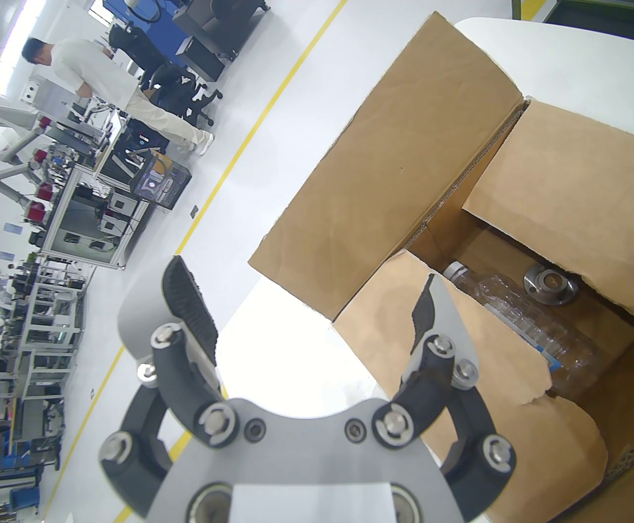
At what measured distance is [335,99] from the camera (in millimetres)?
1483

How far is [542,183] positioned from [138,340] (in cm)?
33.5

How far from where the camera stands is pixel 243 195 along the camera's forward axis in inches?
70.45

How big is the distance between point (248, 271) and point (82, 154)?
2268mm

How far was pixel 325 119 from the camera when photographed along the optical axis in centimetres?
149.2

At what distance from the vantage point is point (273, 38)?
223.9 centimetres

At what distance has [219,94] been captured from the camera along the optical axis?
2511 mm

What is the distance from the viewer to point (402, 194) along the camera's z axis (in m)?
0.239

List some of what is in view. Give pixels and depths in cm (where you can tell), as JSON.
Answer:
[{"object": "round metal flange", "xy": [550, 282], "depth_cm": 27.3}, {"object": "clear plastic bottle", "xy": [520, 322]}]

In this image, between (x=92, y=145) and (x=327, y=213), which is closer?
(x=327, y=213)

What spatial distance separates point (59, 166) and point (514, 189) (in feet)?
11.988

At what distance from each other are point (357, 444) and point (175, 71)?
3288mm

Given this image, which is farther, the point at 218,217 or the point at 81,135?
the point at 81,135

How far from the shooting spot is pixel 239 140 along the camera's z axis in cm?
205.3

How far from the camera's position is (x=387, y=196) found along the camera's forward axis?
0.240 meters

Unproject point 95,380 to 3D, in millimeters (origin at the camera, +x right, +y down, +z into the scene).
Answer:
(-2549, 1405, 2653)

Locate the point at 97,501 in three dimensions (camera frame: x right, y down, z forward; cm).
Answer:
(-211.5, 238.6, 202.4)

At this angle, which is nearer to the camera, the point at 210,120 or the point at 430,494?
the point at 430,494
